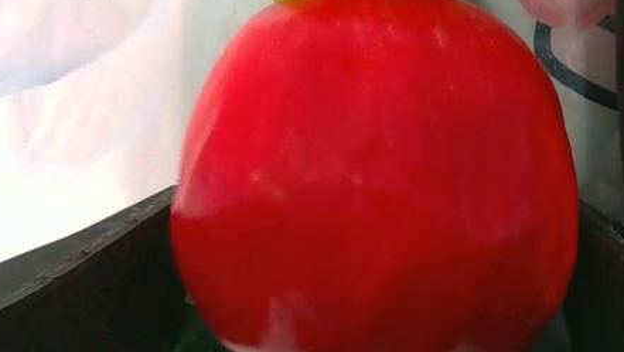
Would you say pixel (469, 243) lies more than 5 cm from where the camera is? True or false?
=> True.
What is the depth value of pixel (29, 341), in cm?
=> 8.9 cm.
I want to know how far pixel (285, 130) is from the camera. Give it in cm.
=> 9.5 cm.
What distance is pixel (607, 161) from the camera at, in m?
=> 0.138 m.
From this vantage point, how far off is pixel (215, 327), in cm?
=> 11.1 cm.
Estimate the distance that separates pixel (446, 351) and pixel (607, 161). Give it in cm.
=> 7.1 cm.
